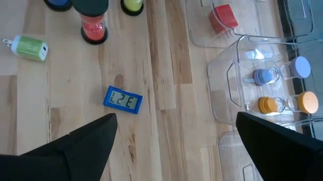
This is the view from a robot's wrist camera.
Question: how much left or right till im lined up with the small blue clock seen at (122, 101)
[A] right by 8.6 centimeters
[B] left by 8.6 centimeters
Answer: [B]

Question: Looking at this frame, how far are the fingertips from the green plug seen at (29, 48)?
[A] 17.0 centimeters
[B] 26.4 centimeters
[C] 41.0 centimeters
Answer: [B]

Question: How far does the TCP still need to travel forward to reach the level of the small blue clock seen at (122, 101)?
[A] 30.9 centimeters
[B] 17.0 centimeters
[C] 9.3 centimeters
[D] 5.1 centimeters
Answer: [B]

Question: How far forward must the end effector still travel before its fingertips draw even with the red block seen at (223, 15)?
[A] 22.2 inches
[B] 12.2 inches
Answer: [B]

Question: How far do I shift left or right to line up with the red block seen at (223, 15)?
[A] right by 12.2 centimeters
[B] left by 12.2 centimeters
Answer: [A]

